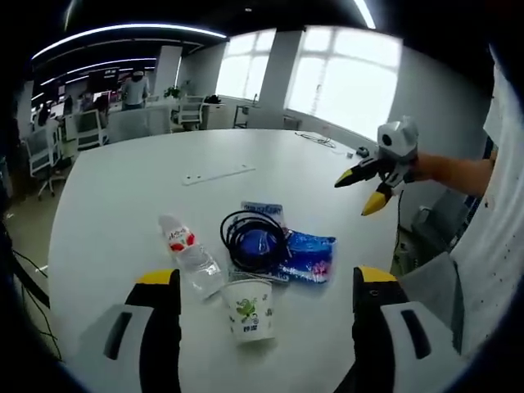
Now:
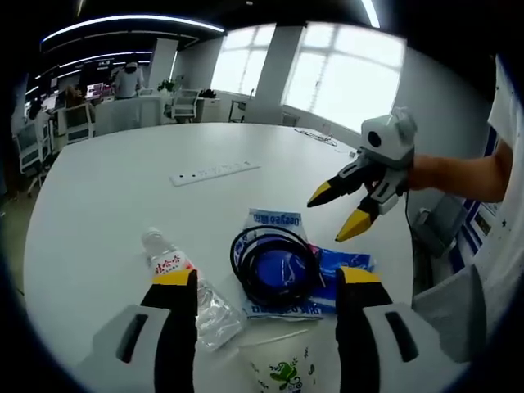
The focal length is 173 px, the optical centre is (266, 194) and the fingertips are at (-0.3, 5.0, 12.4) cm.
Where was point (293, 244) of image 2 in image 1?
[269, 225]
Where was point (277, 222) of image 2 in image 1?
[262, 211]
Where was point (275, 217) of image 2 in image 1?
[261, 208]
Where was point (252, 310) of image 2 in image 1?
[234, 270]
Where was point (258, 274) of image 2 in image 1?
[241, 246]
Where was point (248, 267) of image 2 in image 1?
[235, 240]
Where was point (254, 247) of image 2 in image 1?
[240, 226]
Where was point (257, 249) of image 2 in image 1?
[242, 228]
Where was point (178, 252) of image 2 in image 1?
[184, 228]
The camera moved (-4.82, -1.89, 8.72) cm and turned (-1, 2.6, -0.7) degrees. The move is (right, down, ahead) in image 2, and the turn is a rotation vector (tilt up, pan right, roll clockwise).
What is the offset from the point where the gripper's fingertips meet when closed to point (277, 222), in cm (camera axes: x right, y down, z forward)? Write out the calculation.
Match in image 1: (262, 211)
Lens distortion: small
With the camera's turn undone = (262, 211) rotated by (1, -2.6, 0.7) degrees = (254, 208)
Disparity in x = 254 - 277 = -23 px
Pixels from centre = 254 - 266 = -12 px
Depth = (focal length * move right - pixels from centre * move ahead) / disparity = (173 * (-4.82) - (-12) * 8.72) / (-23) = (-833.86 - (-104.64)) / (-23) = -729.22 / (-23) = 31.7 cm
Right of the camera = (x - centre x) * depth / focal length = (277 - 266) * 31.7 / 173 = 2.0 cm
Down from the camera = (y - centre y) * depth / focal length = (222 - 194) * 31.7 / 173 = 5.1 cm
Offset = (right, down, depth) - fingertips = (2.0, 5.1, 31.7) - (-0.3, 5.0, 12.4) = (2.3, 0.1, 19.3) cm
Is that point where the fingertips would close? no
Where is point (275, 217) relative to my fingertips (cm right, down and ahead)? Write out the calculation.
Match in image 1: (261, 208)
Lens distortion: small
With the camera's turn undone = (261, 208) rotated by (1, -2.6, 0.7) degrees = (253, 205)
Disparity in x = 253 - 275 = -22 px
Pixels from centre = 253 - 266 = -13 px
Depth = (focal length * move right - pixels from centre * move ahead) / disparity = (173 * (-4.82) - (-13) * 8.72) / (-22) = (-833.86 - (-113.36)) / (-22) = -720.5 / (-22) = 32.8 cm
Right of the camera = (x - centre x) * depth / focal length = (275 - 266) * 32.8 / 173 = 1.7 cm
Down from the camera = (y - centre y) * depth / focal length = (217 - 194) * 32.8 / 173 = 4.4 cm
Offset = (right, down, depth) - fingertips = (1.7, 4.4, 32.8) - (-0.3, 5.0, 12.4) = (2.0, -0.6, 20.4) cm
Is that point where the fingertips would close? no
